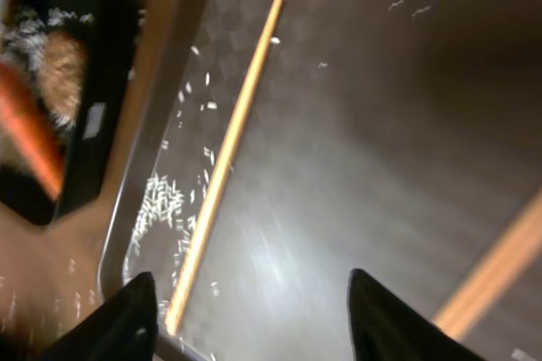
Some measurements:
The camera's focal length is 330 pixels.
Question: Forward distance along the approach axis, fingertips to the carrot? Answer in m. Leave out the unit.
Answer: 0.172

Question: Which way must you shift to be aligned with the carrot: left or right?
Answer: left

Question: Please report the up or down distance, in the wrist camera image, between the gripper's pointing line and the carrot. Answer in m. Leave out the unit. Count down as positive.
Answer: -0.012

